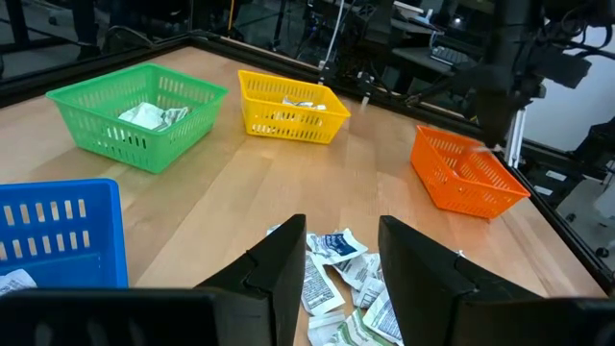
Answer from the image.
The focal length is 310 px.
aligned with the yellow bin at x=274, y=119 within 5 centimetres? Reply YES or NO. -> NO.
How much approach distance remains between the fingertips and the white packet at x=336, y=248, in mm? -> 145 millimetres in the pointing direction.
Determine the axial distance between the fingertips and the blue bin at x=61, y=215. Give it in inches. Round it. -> About 3 inches along the axis.
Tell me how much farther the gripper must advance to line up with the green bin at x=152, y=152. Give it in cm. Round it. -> Estimated 19 centimetres.
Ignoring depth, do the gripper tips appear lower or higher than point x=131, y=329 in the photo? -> The gripper tips are higher in the photo.
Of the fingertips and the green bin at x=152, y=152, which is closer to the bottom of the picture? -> The fingertips are nearer the bottom of the picture than the green bin at x=152, y=152.
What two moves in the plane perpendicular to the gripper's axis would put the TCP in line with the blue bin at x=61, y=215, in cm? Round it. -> The sideways and vertical offset from the gripper's axis to the blue bin at x=61, y=215 is 17 centimetres left and 4 centimetres down.
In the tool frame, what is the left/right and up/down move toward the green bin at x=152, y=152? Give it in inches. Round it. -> In the tool frame, pointing the fingers straight at the green bin at x=152, y=152 calls for a shift of 6 inches left and 1 inch down.
